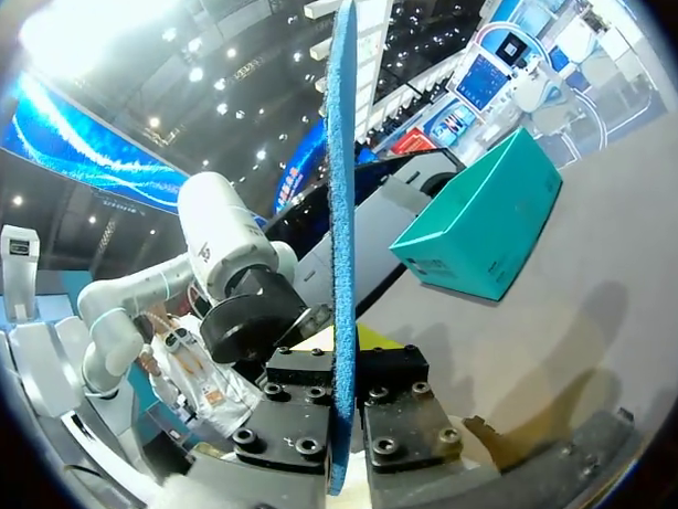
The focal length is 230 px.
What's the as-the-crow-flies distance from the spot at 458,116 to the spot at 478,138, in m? ~1.166 m
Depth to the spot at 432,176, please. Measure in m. ~2.596 m
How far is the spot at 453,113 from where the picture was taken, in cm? ~553.8 cm
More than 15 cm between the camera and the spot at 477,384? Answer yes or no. yes
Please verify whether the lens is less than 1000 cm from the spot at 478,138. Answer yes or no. yes
